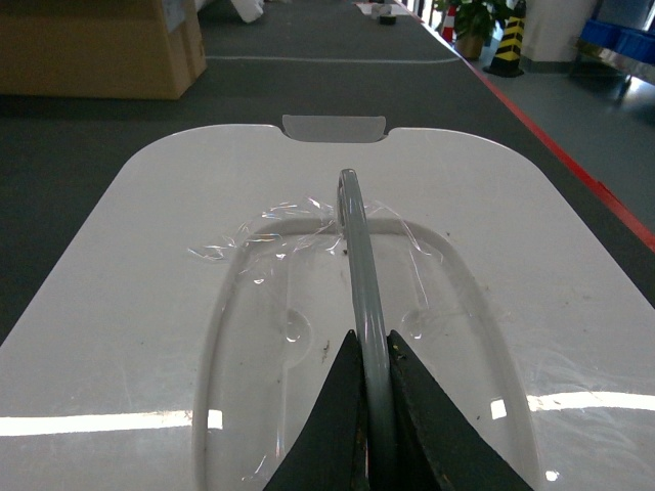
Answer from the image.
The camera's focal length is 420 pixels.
Say the depth of the surface at (266, 258). Reply in plain English.
Roughly 16.8 cm.
How far off is the surface at (55, 223) from whoever took this picture? Reply in plain English.
Roughly 53.1 cm from the viewpoint.
Which is farther out, the surface at (134, 210) or the surface at (291, 151)? Reply in plain English.
It would be the surface at (291, 151).
the surface at (26, 230) vs the surface at (267, 259), which is further away
Reply in plain English.
The surface at (26, 230) is deeper.
Can you tell how far the surface at (623, 404) is from the camera? Reply in plain English.
I'd estimate 12.3 cm.
need distance the surface at (134, 210) to the surface at (55, 223)
Reply in plain English.
Close to 43.8 cm.
Please compute the straight-line distance between the surface at (26, 230) and the surface at (266, 258). Reply in plain English.
About 50.1 cm.
How far would I have to move to get from the surface at (291, 151) to the surface at (623, 404) in a straight line? Reply in plain English.
About 18.3 cm, straight-line.
